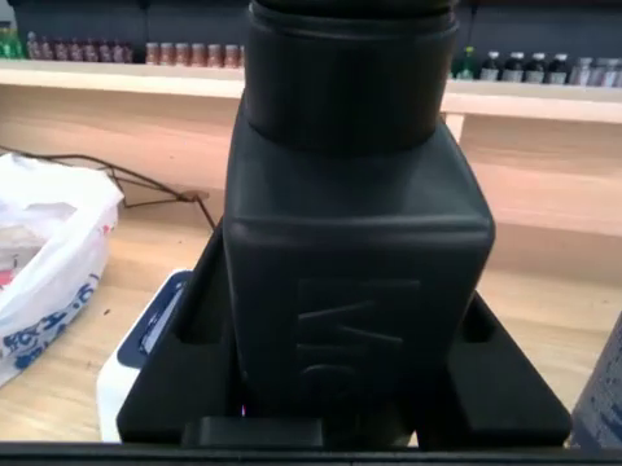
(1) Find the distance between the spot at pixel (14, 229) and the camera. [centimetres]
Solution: 43.3 cm
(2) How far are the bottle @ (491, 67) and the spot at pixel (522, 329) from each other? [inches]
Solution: 55.0 in
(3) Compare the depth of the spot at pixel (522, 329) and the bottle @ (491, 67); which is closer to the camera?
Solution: the spot at pixel (522, 329)
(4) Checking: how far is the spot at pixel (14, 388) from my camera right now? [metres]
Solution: 0.287 m
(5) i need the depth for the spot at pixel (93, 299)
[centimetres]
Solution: 38.1 cm
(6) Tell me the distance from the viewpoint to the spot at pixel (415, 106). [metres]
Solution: 0.063 m
